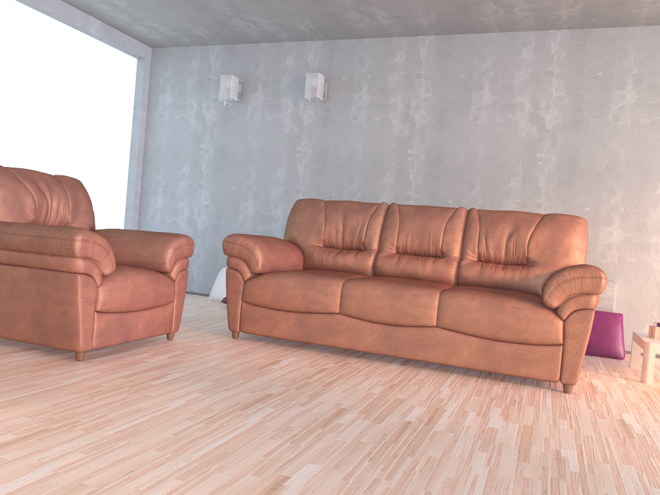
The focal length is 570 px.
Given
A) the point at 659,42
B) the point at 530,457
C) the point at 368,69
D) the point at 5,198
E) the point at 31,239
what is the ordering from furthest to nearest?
the point at 368,69, the point at 659,42, the point at 5,198, the point at 31,239, the point at 530,457

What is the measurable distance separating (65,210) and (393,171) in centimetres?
271

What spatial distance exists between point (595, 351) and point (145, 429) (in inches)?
129

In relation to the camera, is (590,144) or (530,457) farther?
(590,144)

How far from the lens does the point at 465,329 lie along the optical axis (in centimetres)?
302

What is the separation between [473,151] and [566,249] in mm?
1481

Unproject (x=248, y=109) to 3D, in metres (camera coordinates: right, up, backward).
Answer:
(-0.78, 1.32, -5.49)

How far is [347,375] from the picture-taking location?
286cm

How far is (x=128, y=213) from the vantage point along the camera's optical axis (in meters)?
5.87

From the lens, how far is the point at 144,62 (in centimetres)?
583

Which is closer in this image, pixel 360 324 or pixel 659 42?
pixel 360 324

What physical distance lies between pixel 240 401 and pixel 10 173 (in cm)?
186

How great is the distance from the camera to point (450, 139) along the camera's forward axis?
481 cm

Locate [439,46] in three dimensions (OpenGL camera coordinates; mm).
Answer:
(932, 1703, -4849)

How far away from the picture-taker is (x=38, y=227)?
2.66 m

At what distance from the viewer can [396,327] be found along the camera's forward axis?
125 inches

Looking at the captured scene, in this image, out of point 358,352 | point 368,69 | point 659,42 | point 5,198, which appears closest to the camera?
point 5,198

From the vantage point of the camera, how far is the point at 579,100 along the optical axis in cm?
446

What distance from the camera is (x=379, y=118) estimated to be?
5028 mm

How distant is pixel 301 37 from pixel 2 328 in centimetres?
358

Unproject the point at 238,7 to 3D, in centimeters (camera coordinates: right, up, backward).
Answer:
(-74, 194, -462)

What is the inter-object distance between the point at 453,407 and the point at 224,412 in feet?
3.23
